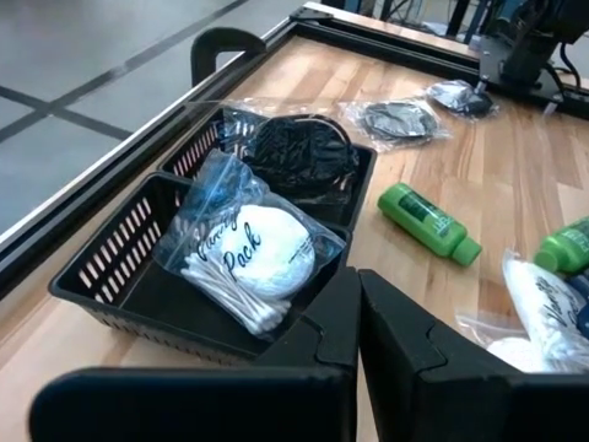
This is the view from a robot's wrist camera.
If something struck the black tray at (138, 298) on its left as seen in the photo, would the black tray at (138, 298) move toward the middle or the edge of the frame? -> the middle
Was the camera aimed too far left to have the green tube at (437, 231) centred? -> yes
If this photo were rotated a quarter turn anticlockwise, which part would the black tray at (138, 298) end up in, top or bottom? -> bottom
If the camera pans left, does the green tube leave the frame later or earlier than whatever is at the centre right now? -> earlier
